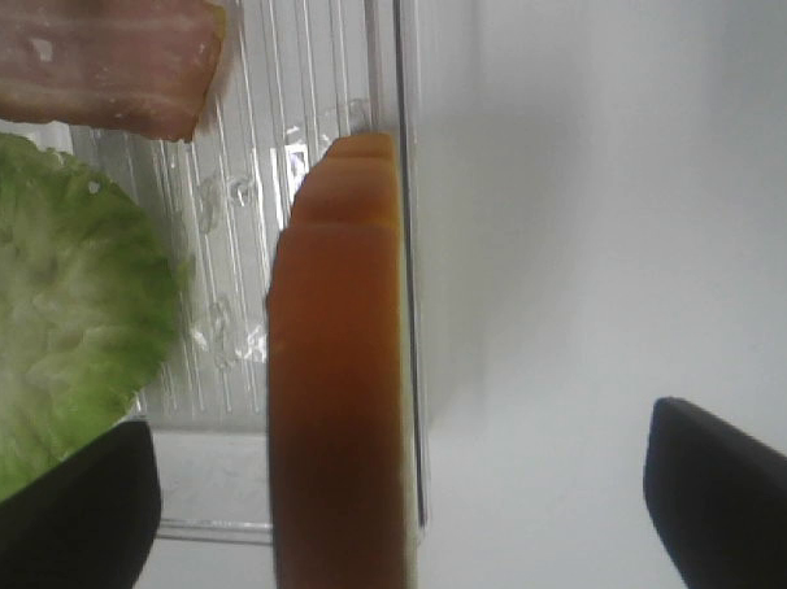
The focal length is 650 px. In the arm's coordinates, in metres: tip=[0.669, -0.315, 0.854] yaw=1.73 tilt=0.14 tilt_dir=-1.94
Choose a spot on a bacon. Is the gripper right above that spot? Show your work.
Bacon: pixel (99, 64)
Going straight down, the gripper lands at: (391, 455)
Offset right in the picture ≈ -0.107 m
Offset up in the picture ≈ 0.072 m
Picture right, in the arm's axes = (cos(yaw), sin(yaw)) = (cos(1.73), sin(1.73)) = (-0.159, 0.987)
Picture up, in the arm's axes = (-sin(yaw), cos(yaw)) = (-0.987, -0.159)
Move = offset right × picture right + offset up × picture up = -0.107 × (-0.159, 0.987) + 0.072 × (-0.987, -0.159) = (-0.054, -0.117) m
Goal = tip + move = (0.669, -0.315) + (-0.054, -0.117) = (0.615, -0.432) m
Length of the move = √((-0.054)² + (-0.117)²) = 0.129 m
Lined up (within 0.02 m)? 0.129 ≥ 0.02, so no
